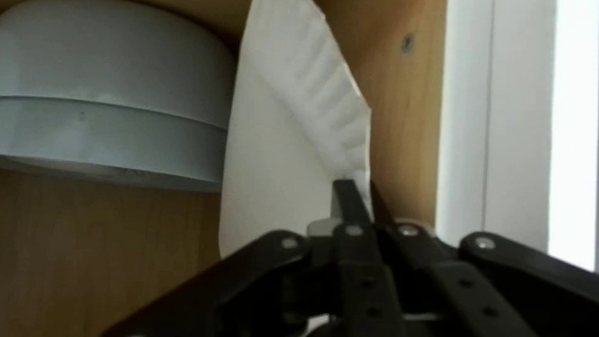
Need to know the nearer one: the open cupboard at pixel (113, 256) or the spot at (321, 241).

The spot at (321, 241) is closest.

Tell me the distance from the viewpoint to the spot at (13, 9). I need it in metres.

Roughly 0.260 m.

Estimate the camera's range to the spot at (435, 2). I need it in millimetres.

Maybe 158 mm.

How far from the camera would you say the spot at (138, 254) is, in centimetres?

The depth is 42.8 cm.

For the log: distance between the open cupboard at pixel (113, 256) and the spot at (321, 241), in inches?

Best guess: 13.6 in.

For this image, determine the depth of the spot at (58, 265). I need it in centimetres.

Somewhere near 40.1 cm.

